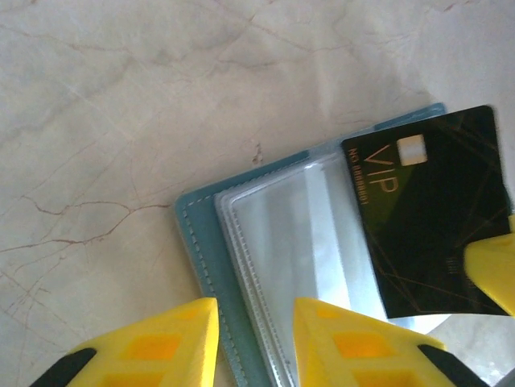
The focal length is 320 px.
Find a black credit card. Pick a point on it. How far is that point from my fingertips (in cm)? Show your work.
Where the fingertips would meet: pixel (255, 314), depth ≈ 9.3 cm
Black credit card: pixel (431, 195), depth ≈ 12.1 cm
Forward = object depth - fingertip depth = 12.1 - 9.3 = 2.8 cm
Right of the fingertips ≈ 6.8 cm
Down from the fingertips ≈ -3.5 cm
Distance = sqrt(forward^2 + right^2 + down^2) = sqrt(2.8^2 + 6.8^2 + (-3.5)^2) = 8.1 cm
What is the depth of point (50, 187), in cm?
8.8
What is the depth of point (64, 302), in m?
0.089
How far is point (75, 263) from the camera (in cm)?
9.1
